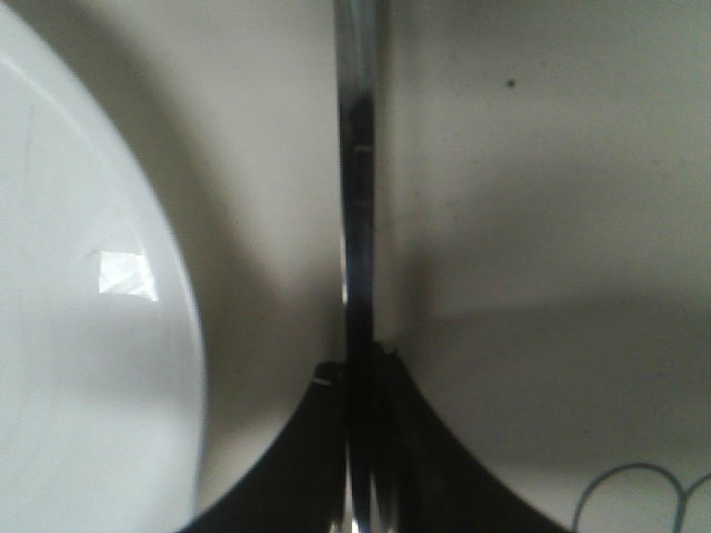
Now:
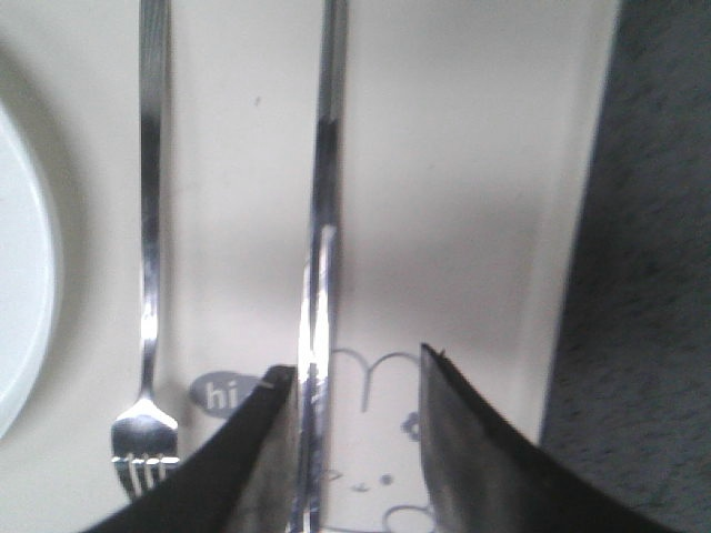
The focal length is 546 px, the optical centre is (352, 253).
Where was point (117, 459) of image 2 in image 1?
out of view
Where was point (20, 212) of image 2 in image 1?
[135, 268]
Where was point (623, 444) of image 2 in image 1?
out of view
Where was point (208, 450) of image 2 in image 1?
on the gripper
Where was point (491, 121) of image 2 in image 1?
out of view
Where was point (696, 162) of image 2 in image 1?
out of view
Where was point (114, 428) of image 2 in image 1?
out of view
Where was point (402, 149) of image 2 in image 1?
out of view
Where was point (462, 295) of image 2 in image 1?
out of view
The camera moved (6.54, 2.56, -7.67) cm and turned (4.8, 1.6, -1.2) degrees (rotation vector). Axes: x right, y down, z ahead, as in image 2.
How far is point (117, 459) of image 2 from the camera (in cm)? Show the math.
In image 1: out of view, so can't triangulate
Depth ≈ 19.6 cm
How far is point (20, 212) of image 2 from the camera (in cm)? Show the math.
In image 1: (135, 268)
Lens distortion: small
Corrected for the turn = (135, 268) rotated by (-4.8, -1.6, 1.2) degrees = (115, 310)
Parallax in y = 310 - 212 = 98 px
Pixels from centre = 310 - 253 = 57 px
Depth = (focal length × move down - pixels from centre × move ahead) / parallax = (546 × 2.56 - 57 × (-7.67)) / 98 = (1397.76 - (-437.19)) / 98 = 1834.95 / 98 = 18.7 cm
